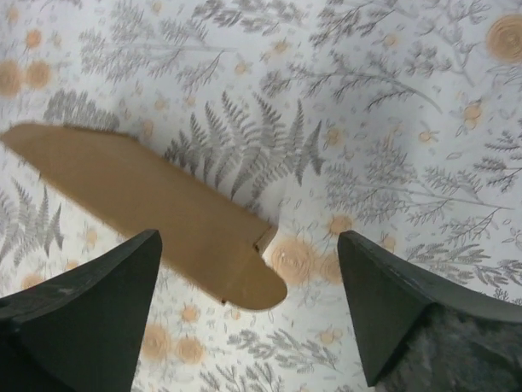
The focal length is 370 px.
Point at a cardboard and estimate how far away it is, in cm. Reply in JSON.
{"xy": [137, 191], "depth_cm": 26.3}
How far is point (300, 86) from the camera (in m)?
0.339
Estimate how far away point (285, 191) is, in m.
0.346
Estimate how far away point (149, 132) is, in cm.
37.1
